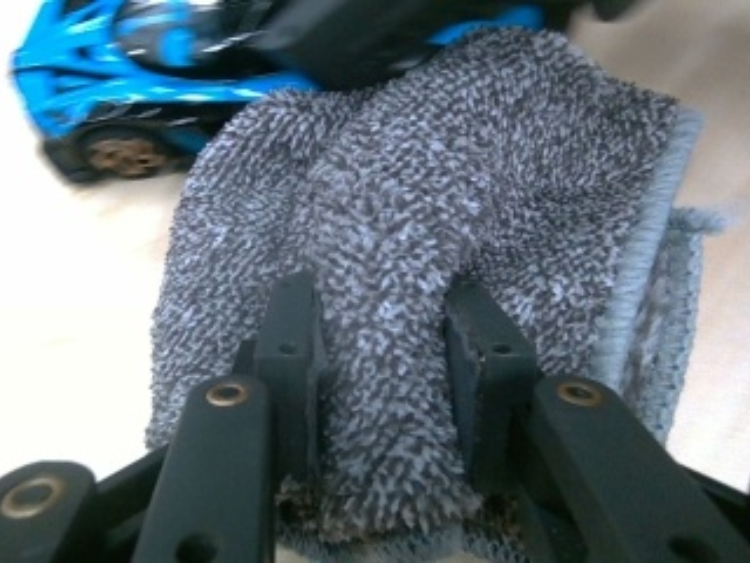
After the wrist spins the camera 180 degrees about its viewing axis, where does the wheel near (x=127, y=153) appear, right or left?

right

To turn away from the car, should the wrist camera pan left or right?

right

